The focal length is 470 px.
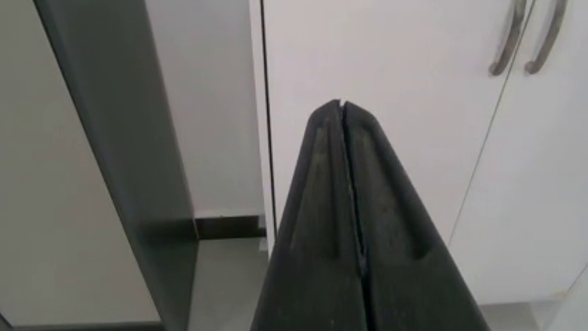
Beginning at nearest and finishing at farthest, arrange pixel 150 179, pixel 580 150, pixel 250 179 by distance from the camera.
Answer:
pixel 580 150, pixel 150 179, pixel 250 179

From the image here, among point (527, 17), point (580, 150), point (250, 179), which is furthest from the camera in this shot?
point (250, 179)

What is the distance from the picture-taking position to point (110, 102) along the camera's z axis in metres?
0.566

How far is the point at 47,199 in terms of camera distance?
58.8 cm

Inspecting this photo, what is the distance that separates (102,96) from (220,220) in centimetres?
61.4

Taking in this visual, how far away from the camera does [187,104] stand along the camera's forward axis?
0.874 metres

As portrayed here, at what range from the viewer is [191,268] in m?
1.049

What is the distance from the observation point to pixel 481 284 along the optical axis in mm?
827

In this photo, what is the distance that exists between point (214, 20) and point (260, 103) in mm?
330

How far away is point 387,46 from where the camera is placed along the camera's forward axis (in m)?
0.457

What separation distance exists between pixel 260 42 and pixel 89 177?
0.904ft

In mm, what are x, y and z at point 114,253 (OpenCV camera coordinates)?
(-252, 123, 674)

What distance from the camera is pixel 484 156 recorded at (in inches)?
23.13

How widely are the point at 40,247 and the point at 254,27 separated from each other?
1.508 ft

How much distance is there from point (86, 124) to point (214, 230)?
661 millimetres

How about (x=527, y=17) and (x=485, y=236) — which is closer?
(x=527, y=17)

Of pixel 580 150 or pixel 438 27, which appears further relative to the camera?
pixel 580 150

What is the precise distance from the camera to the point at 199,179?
102.5cm

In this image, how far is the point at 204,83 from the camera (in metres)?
0.841

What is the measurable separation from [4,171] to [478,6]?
545 millimetres

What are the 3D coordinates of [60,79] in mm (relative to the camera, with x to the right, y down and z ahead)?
(-229, -84, 461)

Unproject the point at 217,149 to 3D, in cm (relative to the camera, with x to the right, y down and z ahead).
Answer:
(-15.7, -3.3, 96.3)

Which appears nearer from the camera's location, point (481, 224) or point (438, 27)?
point (438, 27)
